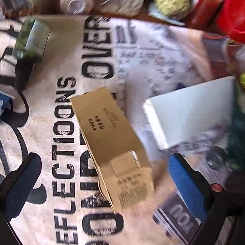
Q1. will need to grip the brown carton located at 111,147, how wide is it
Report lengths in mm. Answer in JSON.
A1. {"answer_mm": 39}

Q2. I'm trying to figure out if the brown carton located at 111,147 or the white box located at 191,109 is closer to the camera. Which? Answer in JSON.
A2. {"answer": "brown carton"}

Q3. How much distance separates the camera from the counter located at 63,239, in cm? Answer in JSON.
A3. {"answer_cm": 11.4}

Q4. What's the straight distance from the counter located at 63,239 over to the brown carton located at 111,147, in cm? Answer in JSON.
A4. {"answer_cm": 11.2}

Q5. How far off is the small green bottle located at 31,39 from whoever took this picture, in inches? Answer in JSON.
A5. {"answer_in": 6.0}

